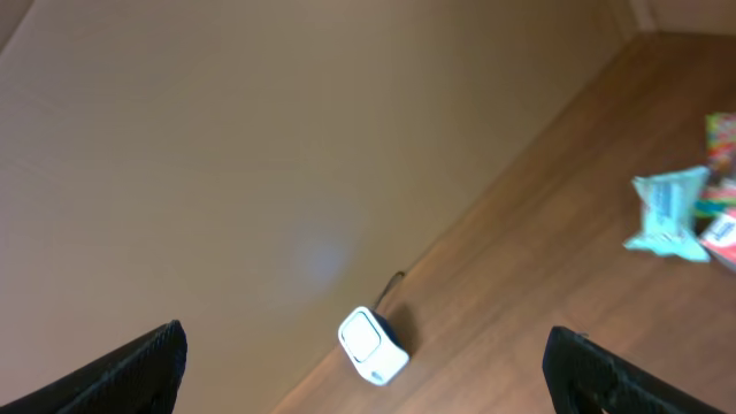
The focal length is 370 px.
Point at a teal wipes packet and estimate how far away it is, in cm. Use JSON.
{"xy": [671, 190], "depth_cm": 48.6}
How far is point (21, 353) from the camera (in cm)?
66.3
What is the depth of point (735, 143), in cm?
48.9
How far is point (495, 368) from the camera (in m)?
0.582
